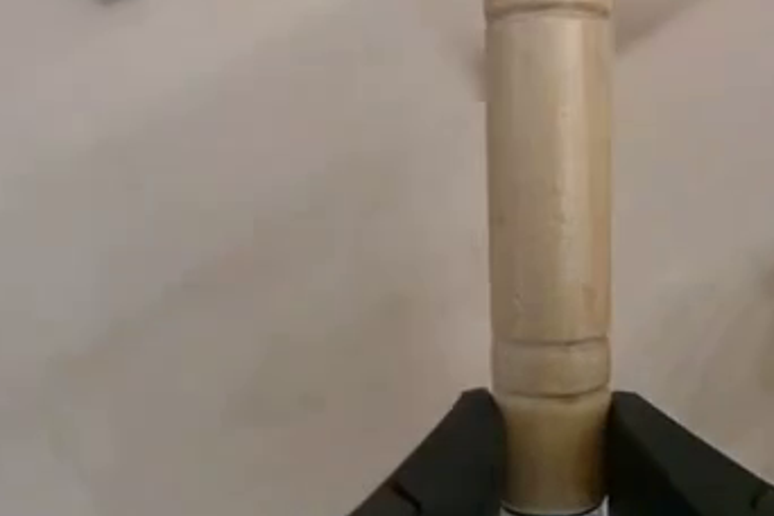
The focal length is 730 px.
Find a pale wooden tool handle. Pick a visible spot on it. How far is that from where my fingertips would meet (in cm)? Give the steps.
Where the fingertips would meet: pixel (546, 420), depth ≈ 10.9 cm
Pale wooden tool handle: pixel (528, 175), depth ≈ 9.2 cm
Forward = object depth - fingertip depth = 9.2 - 10.9 = -1.7 cm
Right of the fingertips ≈ -0.4 cm
Down from the fingertips ≈ -3.4 cm
Straight-line distance = sqrt(forward^2 + right^2 + down^2) = sqrt((-1.7)^2 + (-0.4)^2 + (-3.4)^2) = 3.8 cm
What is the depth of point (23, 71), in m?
0.162
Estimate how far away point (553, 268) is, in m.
0.093
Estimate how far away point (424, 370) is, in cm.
17.0
